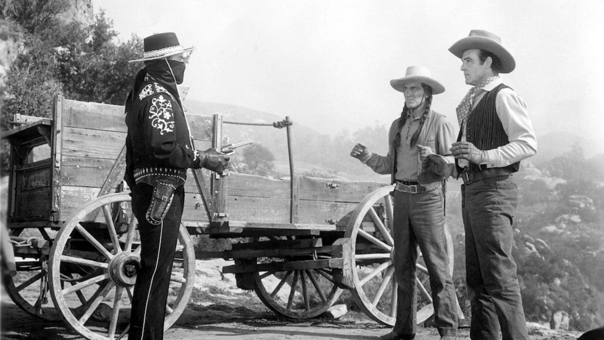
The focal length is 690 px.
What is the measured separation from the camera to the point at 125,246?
16.9 feet

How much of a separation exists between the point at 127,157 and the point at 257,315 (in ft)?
12.6

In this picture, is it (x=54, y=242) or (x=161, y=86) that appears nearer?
(x=161, y=86)

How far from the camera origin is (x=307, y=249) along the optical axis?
6727mm

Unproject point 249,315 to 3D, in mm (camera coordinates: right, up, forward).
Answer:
(-576, -1608, 7578)

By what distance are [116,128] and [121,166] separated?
1.04 ft

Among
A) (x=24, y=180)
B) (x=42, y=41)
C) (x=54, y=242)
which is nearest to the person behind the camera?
(x=54, y=242)

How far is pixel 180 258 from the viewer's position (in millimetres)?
5652

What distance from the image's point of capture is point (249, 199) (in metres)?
5.95

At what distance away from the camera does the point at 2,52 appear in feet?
71.9

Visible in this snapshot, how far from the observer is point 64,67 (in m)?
23.9

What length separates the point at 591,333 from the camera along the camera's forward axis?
2.18 meters

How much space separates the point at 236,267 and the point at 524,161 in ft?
224

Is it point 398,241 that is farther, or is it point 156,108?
point 398,241

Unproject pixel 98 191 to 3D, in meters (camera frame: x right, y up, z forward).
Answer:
(-1.58, -0.17, 5.31)

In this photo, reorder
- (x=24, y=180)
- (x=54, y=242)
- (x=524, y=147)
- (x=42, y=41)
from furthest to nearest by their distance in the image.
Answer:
(x=42, y=41) → (x=24, y=180) → (x=54, y=242) → (x=524, y=147)

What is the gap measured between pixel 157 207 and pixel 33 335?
2.35 metres

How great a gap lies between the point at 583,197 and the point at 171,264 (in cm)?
4718

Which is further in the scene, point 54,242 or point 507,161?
point 54,242

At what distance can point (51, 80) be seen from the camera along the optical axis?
72.3 feet

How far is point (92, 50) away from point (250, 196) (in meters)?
20.6

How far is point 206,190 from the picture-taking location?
18.7 ft

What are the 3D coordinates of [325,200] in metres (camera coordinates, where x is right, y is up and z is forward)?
(0.22, -0.29, 6.49)
